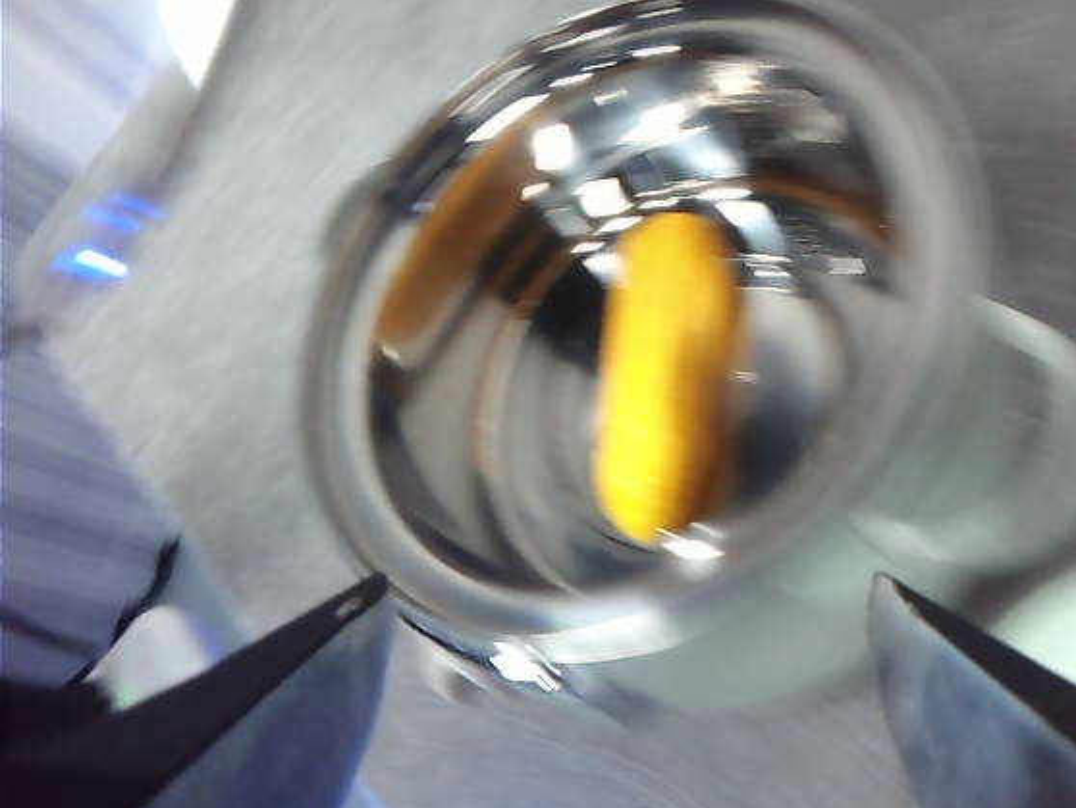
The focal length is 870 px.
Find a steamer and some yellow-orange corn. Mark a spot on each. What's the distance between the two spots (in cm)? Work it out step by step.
Steamer: pixel (365, 353), depth ≈ 32.4 cm
Yellow-orange corn: pixel (668, 373), depth ≈ 31.2 cm
Gap in the image plane ≈ 11.2 cm
Depth gap = 32.4 - 31.2 = 1.2 cm
Straight-line distance = √(gap in the image plane² + depth gap²) = √(11.2² + 1.2²) = 11.3 cm
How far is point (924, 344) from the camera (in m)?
0.222
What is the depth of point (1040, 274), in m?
0.358
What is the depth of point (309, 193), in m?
0.617
